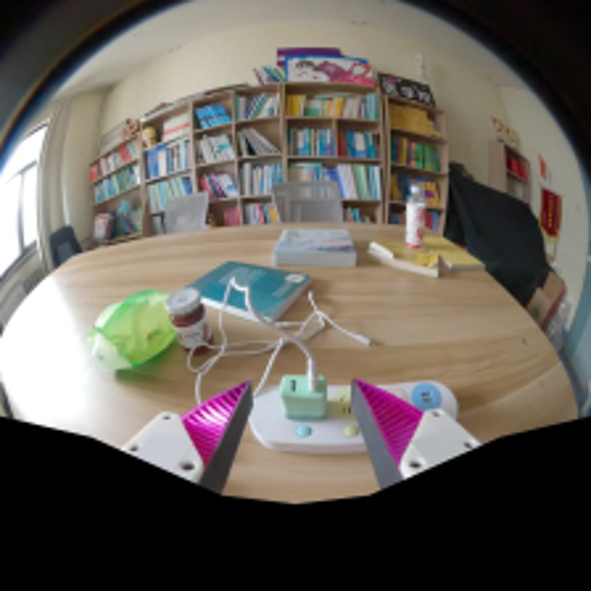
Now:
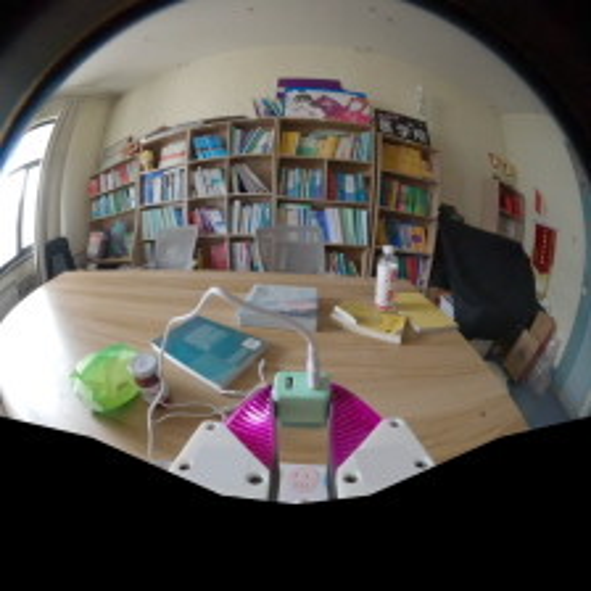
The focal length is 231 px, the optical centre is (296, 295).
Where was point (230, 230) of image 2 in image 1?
[242, 193]
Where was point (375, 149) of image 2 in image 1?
[382, 108]
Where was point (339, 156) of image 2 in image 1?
[346, 116]
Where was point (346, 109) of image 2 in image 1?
[350, 73]
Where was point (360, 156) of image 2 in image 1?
[367, 115]
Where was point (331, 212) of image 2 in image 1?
[343, 168]
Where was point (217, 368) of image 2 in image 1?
[264, 302]
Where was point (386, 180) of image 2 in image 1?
[395, 138]
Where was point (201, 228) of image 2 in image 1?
[212, 193]
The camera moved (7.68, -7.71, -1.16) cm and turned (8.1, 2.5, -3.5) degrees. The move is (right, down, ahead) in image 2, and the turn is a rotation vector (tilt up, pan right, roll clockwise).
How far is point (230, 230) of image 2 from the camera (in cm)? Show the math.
Same point in image 1: (242, 193)
Lens distortion: too large to triangulate
Depth ≈ 192.2 cm
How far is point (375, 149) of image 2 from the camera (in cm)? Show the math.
Same point in image 1: (382, 108)
Lens distortion: too large to triangulate
Depth ≈ 158.3 cm
